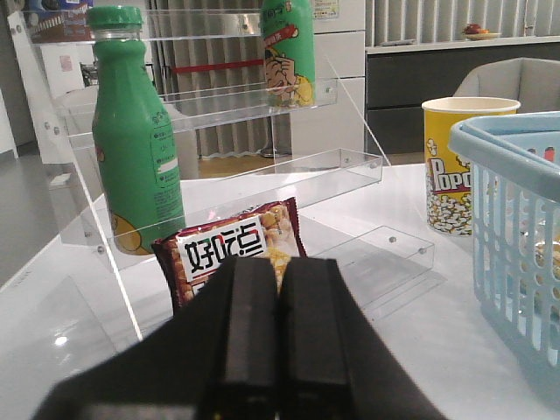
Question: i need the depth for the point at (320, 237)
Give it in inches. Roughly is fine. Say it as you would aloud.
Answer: Twenty-five inches

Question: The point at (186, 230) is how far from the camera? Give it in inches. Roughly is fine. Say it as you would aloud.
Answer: Fourteen inches

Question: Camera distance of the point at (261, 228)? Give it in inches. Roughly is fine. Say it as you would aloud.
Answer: Fifteen inches

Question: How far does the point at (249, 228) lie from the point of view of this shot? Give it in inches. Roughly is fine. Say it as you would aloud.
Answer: Fifteen inches

